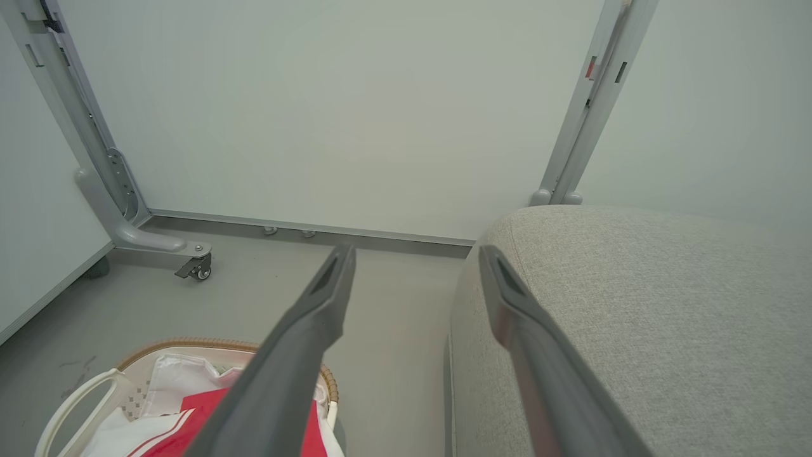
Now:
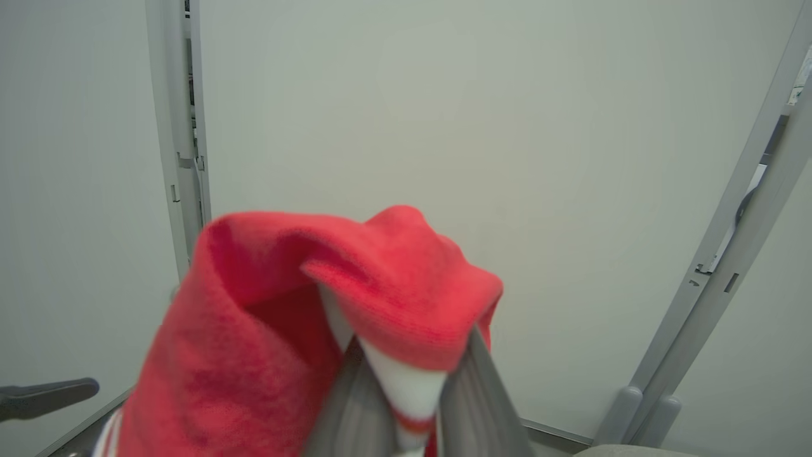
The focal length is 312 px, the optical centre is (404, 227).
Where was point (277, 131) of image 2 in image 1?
out of view
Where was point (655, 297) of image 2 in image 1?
[557, 99]
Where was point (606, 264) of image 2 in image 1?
[513, 71]
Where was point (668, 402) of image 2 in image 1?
[572, 197]
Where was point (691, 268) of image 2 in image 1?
[586, 62]
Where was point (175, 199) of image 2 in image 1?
[38, 63]
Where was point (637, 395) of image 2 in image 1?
[546, 195]
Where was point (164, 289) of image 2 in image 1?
[63, 174]
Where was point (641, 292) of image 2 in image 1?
[545, 97]
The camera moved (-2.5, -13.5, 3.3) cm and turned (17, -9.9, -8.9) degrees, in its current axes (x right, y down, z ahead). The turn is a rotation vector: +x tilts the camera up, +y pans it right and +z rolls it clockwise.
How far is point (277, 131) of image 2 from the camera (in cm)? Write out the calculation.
In image 1: out of view, so can't triangulate
Depth ≈ 61.7 cm
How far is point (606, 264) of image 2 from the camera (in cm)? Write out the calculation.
In image 1: (513, 71)
Lens distortion: small
With the camera's turn undone = (513, 71) rotated by (-17, 9.9, 8.9) degrees = (581, 188)
Parallax in y = 188 − 264 = -76 px
Pixels from centre = 188 − 227 = -39 px
Depth = (focal length × move down − pixels from centre × move ahead) ÷ parallax = (312 × (-13.5) − (-39) × 3.3) ÷ (-76) = (-4212 − (-128.7)) ÷ (-76) = -4083.3 ÷ (-76) = 53.7 cm
